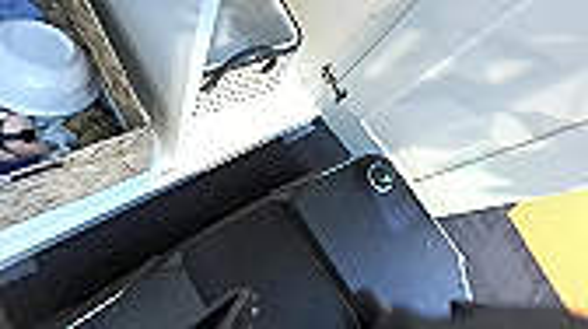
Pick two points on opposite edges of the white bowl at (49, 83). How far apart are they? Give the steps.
Real size ≈ 15.3 cm
Edge pixels: (49, 26), (49, 117)
Size in the image = 117 − 26 = 91 px
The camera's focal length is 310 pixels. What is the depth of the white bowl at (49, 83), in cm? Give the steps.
Depth = focal length × real size / size in the image = 310 × 15.3 / 91 = 52.1 cm
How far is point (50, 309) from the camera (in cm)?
57.0
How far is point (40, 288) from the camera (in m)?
0.571
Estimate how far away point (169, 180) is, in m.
0.657
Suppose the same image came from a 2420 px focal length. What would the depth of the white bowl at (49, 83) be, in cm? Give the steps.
Depth = focal length × real size / size in the image = 2420 × 15.3 / 91 = 406.9 cm
